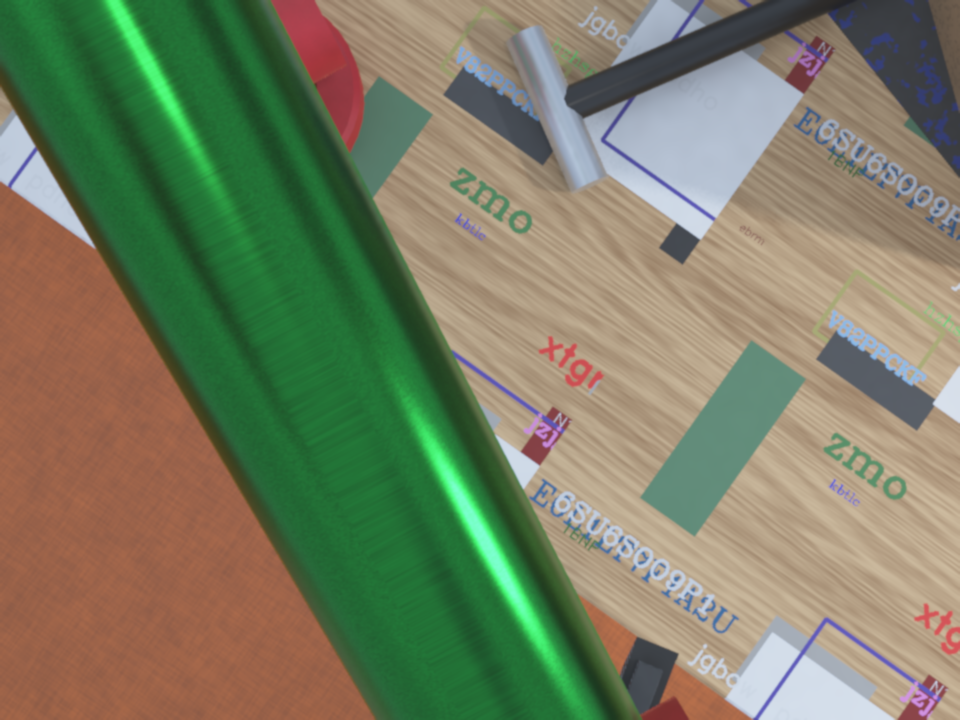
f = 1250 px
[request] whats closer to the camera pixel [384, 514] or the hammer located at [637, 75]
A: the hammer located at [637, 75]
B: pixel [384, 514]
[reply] B
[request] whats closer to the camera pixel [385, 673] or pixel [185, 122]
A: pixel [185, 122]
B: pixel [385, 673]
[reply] A
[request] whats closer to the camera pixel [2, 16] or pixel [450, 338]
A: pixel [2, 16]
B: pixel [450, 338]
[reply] A
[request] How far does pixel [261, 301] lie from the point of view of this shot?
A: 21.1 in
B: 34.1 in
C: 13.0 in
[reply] C
